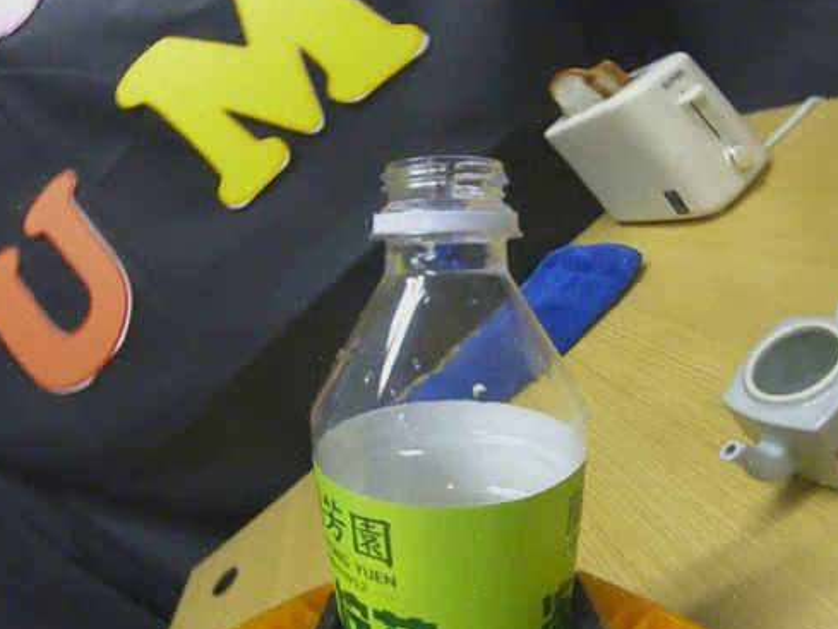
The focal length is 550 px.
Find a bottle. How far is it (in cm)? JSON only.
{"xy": [449, 405], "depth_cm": 9.3}
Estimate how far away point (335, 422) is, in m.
0.098
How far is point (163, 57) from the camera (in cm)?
53.4
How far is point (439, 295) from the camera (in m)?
0.097
